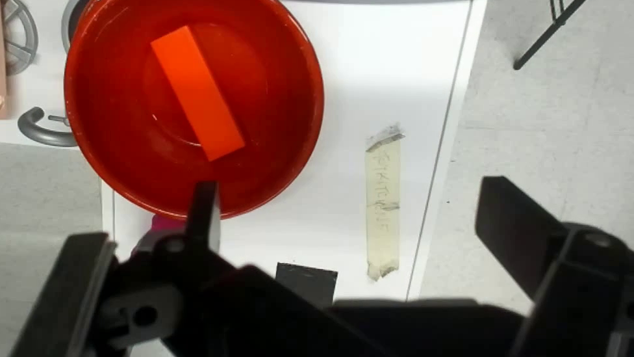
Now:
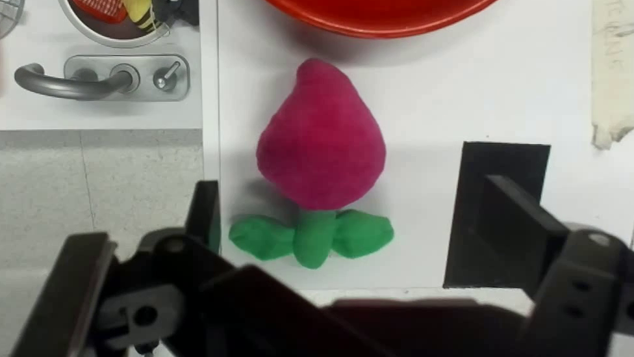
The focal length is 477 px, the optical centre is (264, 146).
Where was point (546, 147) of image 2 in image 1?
[335, 273]
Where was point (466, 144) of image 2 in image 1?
[279, 264]
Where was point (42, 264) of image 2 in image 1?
[56, 232]
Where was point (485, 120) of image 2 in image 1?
[292, 251]
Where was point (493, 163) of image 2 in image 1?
[297, 279]
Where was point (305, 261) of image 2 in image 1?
hidden
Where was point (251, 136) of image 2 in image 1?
[135, 242]
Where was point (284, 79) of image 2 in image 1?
hidden
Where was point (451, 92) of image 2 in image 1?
[269, 230]
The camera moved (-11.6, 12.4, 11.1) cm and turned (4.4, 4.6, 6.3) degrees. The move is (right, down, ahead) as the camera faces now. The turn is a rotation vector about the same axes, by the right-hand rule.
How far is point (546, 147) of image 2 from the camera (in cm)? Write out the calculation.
In image 1: (335, 273)
Lens distortion: small
Without the rotation = (335, 273) rotated by (-4.4, -4.6, -6.3) degrees = (313, 305)
Disparity in x = 313 - 546 = -233 px
Pixels from centre = 313 - 264 = 49 px
Depth = (focal length · move right - pixels from centre · move ahead) / disparity = (477 · (-11.6) - 49 · 11.1) / (-233) = (-5533.2 - 543.9) / (-233) = -6077.1 / (-233) = 26.1 cm
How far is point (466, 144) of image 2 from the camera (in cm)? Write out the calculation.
In image 1: (279, 264)
Lens distortion: small
Without the rotation = (279, 264) rotated by (-4.4, -4.6, -6.3) degrees = (256, 303)
Disparity in x = 256 - 466 = -210 px
Pixels from centre = 256 - 264 = -8 px
Depth = (focal length · move right - pixels from centre · move ahead) / disparity = (477 · (-11.6) - (-8) · 11.1) / (-210) = (-5533.2 - (-88.8)) / (-210) = -5444.4 / (-210) = 25.9 cm
